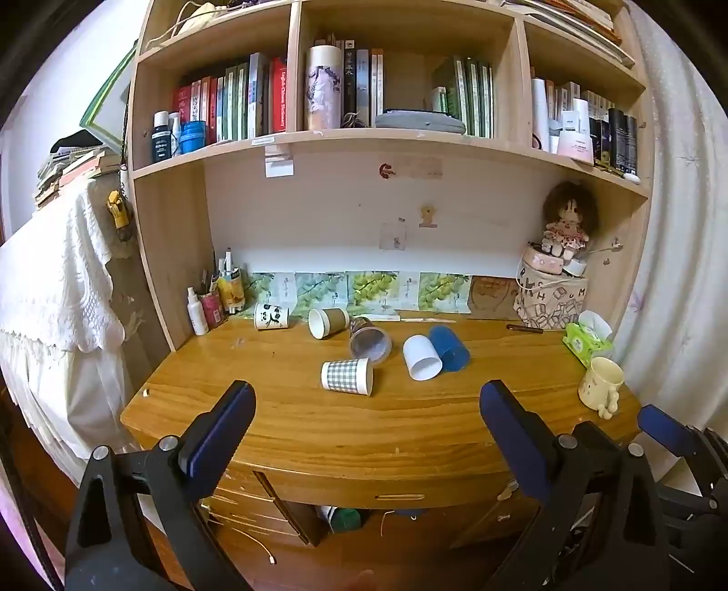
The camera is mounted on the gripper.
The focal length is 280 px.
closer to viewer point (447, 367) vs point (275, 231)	point (447, 367)
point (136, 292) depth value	516 mm
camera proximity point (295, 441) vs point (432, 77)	point (295, 441)
